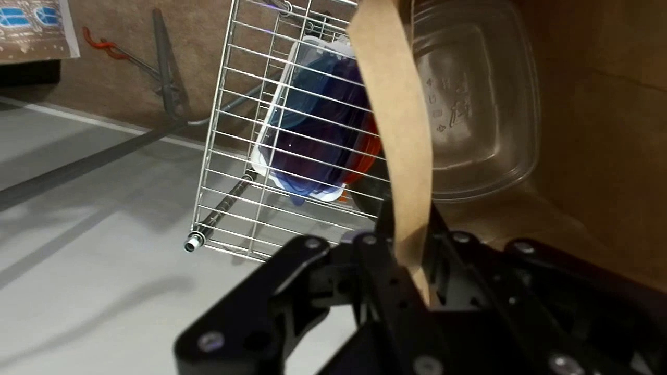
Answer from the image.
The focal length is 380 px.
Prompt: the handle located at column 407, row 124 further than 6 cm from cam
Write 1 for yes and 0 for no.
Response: 1

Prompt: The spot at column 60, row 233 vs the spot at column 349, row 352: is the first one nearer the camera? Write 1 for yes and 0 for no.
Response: 0

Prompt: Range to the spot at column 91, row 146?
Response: Approximately 126.2 cm

